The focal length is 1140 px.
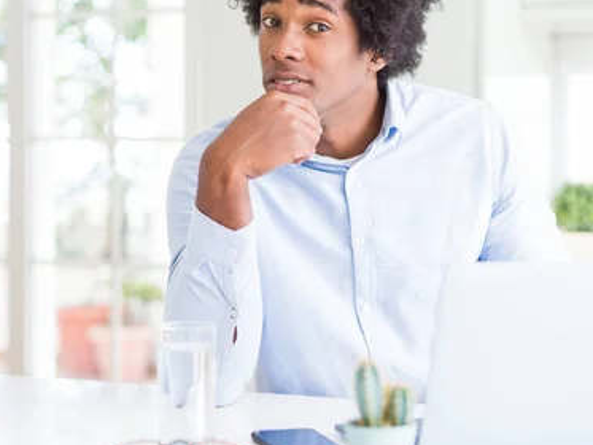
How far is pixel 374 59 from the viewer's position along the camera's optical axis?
2205 millimetres

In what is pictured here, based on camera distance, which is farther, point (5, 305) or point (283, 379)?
point (5, 305)

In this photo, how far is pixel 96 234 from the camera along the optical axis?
406 cm

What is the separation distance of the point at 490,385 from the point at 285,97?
720 millimetres

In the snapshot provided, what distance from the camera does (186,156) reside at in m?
2.02

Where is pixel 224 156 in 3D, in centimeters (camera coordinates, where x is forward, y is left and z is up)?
(174, 11, 10)

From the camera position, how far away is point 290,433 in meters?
1.42

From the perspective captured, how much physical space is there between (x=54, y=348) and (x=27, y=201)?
0.51 metres

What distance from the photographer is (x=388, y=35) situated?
2.17 metres

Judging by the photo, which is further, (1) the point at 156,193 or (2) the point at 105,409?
(1) the point at 156,193

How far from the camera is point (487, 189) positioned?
81.0 inches

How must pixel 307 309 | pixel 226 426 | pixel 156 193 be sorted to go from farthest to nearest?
pixel 156 193, pixel 307 309, pixel 226 426

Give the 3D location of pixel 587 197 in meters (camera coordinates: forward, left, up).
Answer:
(3.24, -0.83, 0.07)

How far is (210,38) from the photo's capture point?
3.35 metres

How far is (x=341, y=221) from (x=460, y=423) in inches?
30.5

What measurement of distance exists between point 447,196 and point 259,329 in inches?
17.5

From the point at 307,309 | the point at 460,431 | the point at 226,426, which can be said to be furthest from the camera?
the point at 307,309

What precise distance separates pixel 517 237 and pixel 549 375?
2.55 feet

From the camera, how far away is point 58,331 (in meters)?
3.94

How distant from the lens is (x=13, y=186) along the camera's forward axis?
3.86 metres

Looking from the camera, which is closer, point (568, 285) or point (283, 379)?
point (568, 285)

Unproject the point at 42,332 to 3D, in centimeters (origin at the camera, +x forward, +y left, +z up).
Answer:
(390, 86, -37)

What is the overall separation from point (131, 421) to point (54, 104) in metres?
2.51
